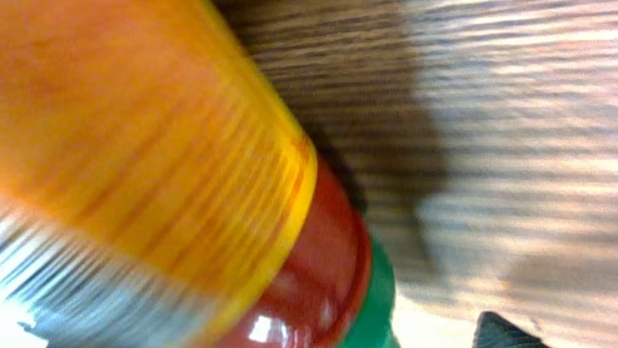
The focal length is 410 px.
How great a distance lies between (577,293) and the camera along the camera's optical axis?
0.091m

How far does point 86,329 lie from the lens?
0.070 metres

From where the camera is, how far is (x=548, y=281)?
9.4cm

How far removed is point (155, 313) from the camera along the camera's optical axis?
7.2cm

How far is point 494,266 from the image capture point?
9.5 centimetres

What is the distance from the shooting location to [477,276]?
10.0 centimetres

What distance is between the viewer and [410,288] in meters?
0.117

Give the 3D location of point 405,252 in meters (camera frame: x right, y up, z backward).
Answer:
(0.026, -0.021, -0.106)

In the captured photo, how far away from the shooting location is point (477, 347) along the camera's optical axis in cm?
9.2

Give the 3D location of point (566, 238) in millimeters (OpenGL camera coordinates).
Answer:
(53, -13, -82)

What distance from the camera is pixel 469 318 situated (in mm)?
117
